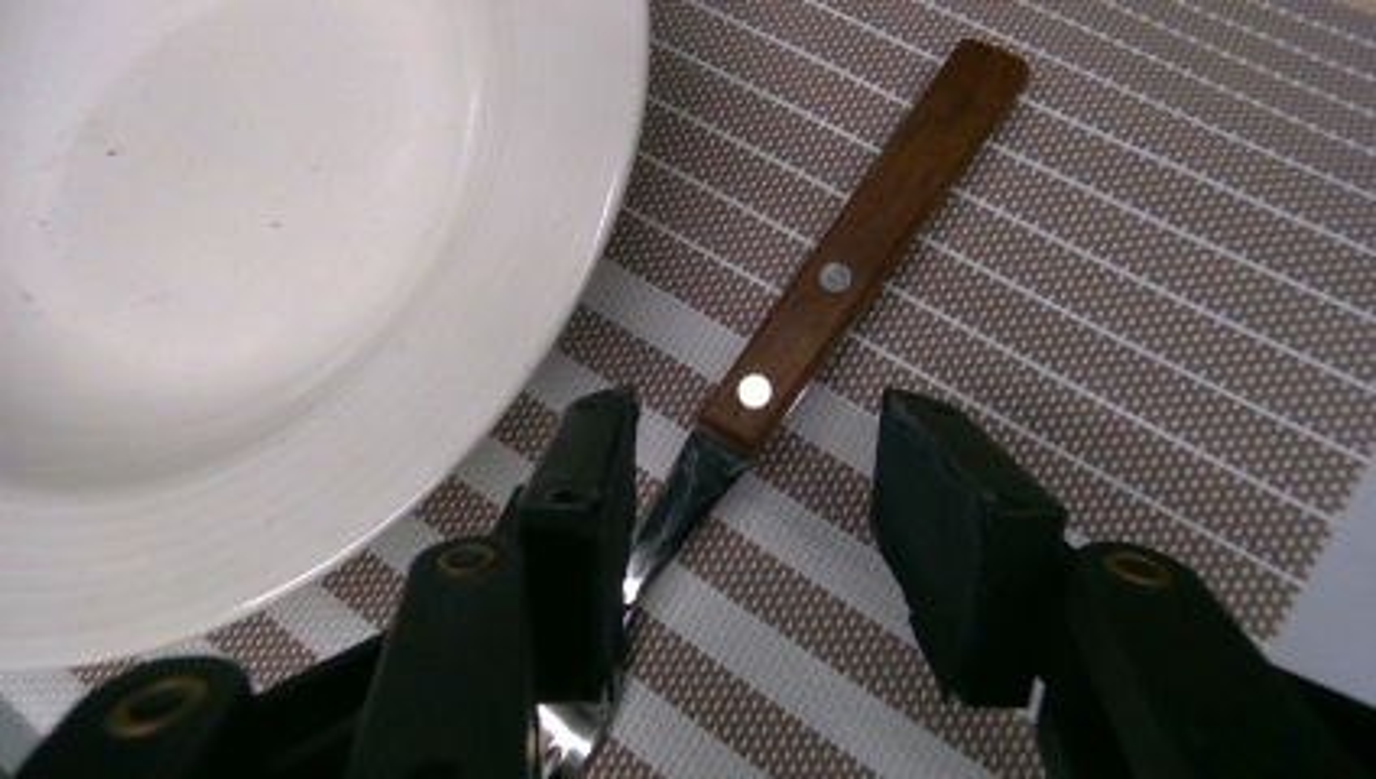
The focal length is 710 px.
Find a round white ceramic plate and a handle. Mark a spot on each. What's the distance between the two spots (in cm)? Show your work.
Round white ceramic plate: at (313, 176), depth ≈ 16.4 cm
Handle: at (962, 105), depth ≈ 14.6 cm
Difference in the image plane ≈ 14.5 cm
Depth difference = 16.4 - 14.6 = 1.8 cm
Distance = √(difference in the image plane² + depth difference²) = √(14.5² + 1.8²) = 14.6 cm
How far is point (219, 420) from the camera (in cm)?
14.6
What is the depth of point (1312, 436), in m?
0.13
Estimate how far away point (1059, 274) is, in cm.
14.4
